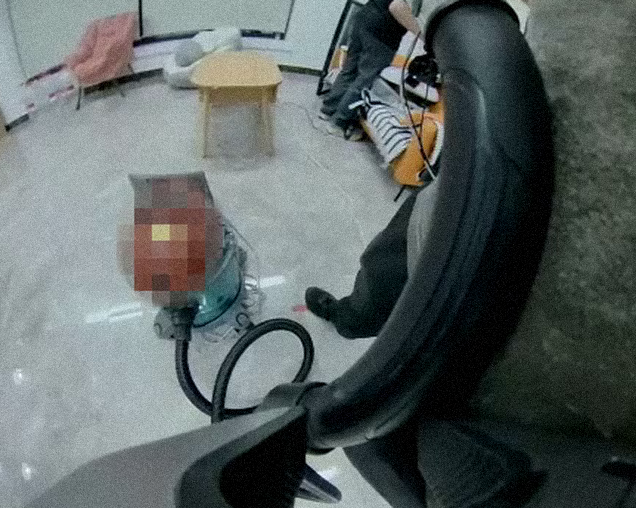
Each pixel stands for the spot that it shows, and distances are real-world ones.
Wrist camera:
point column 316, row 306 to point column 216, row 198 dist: 780 mm.
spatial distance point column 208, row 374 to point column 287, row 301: 399 mm.
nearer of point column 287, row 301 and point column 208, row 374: Point column 208, row 374.
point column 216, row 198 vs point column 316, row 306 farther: Point column 216, row 198.
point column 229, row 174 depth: 1277 mm.
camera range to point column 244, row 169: 1327 mm.
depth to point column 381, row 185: 1490 mm.
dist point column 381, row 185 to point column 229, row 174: 948 mm.
